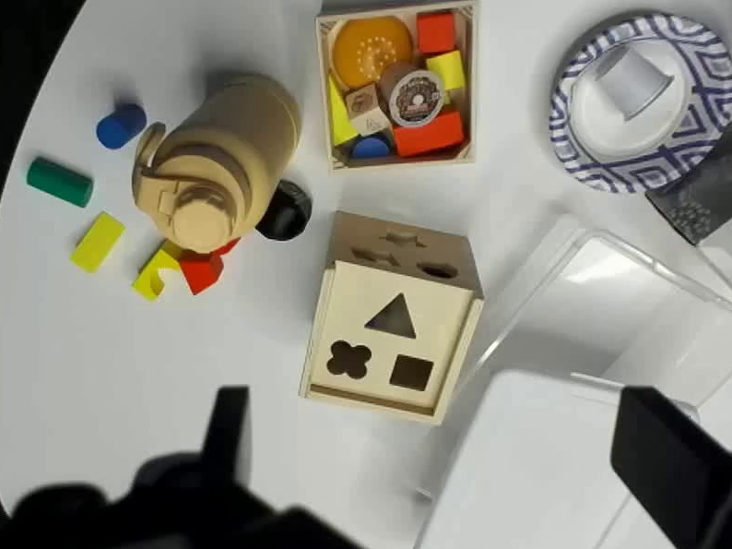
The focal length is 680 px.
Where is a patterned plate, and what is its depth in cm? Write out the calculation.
Pixel: (635, 173)
Edge pixels: (572, 59), (710, 148)
Size in the image = √((710 − 572)² + (148 − 59)²) = 164 px
Real size ≈ 14.8 cm
Depth = focal length × real size ÷ size in the image = 680 × 14.8 ÷ 164 = 61.4 cm
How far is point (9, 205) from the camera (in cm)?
73.1
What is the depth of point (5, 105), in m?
1.454
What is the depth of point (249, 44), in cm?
62.2
